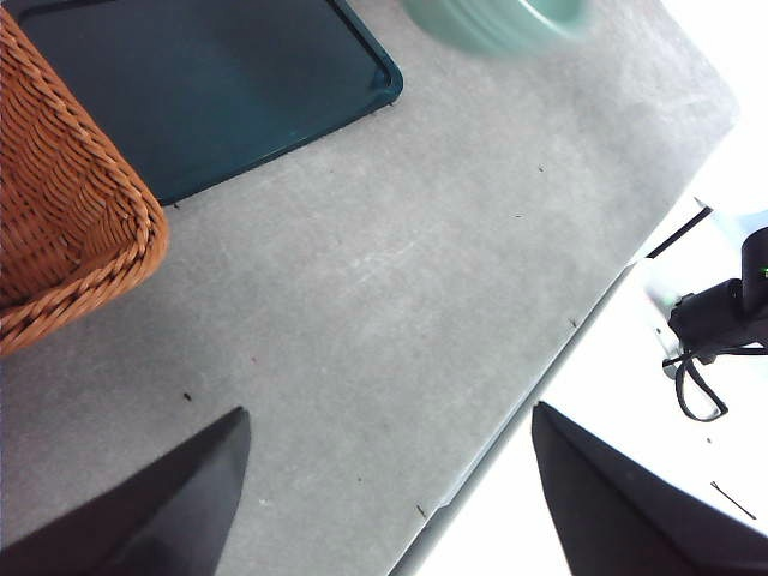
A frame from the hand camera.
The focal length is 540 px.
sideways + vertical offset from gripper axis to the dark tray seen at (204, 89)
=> 13.5 cm to the left, then 6.8 cm up
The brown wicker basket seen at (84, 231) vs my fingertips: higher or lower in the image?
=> Higher
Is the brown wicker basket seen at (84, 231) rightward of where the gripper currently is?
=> No
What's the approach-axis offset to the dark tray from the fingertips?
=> 30.8 cm
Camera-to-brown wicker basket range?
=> 29.1 cm
